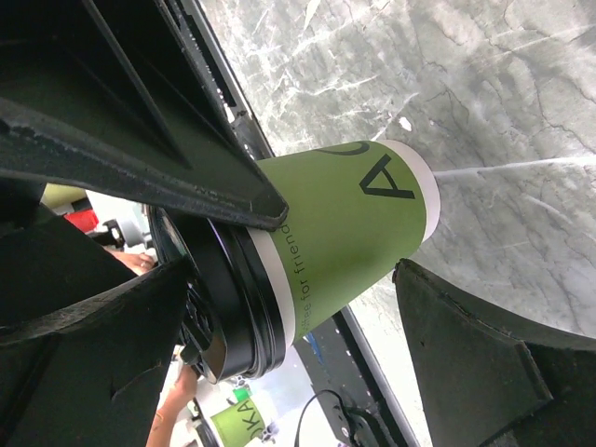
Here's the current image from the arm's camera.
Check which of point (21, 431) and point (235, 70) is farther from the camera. Point (235, 70).
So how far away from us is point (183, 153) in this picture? About 3.8 inches.
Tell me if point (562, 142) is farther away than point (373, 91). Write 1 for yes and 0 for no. 0
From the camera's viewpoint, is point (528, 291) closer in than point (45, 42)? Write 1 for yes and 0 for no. 0
